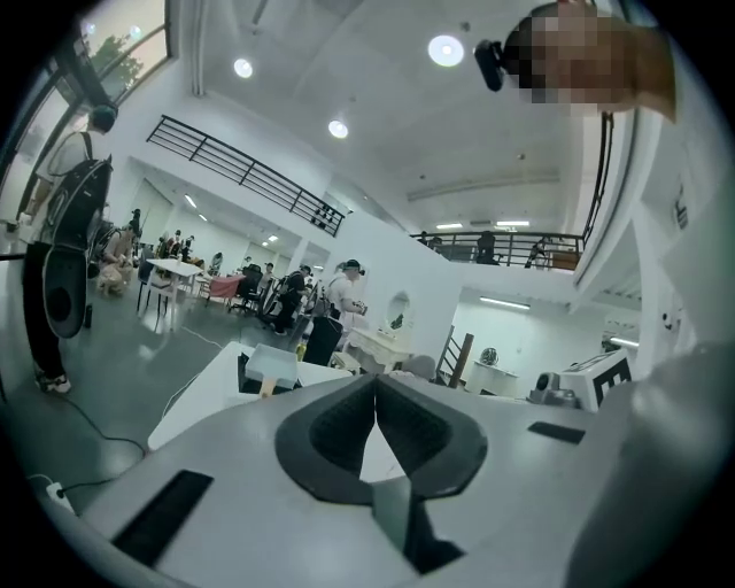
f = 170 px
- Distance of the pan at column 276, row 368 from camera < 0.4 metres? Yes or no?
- No
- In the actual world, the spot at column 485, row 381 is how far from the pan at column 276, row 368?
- Roughly 4.32 metres
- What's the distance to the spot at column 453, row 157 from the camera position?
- Roughly 3.76 metres
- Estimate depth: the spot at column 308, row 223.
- Roughly 4.56 metres
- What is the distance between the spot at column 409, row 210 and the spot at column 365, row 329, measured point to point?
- Roughly 5.62 metres
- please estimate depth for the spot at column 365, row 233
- Roughly 4.01 metres
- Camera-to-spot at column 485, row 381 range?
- Roughly 3.21 metres
